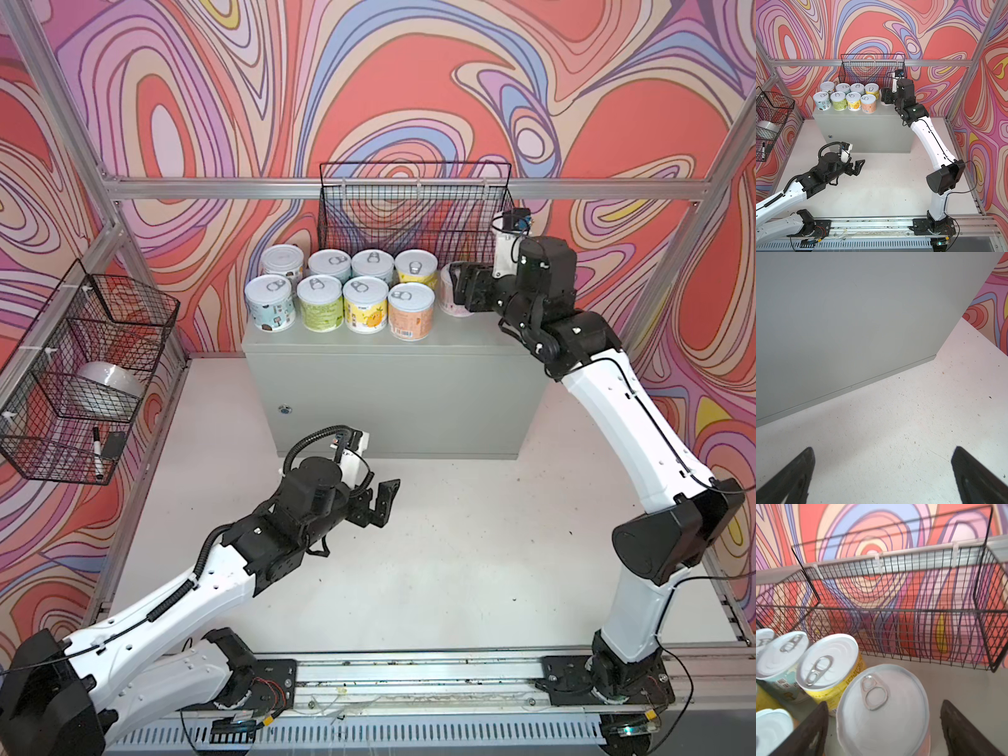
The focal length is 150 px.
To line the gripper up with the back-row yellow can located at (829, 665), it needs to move 5.7 cm to the left.
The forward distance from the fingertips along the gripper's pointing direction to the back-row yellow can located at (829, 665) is 6.6 cm.
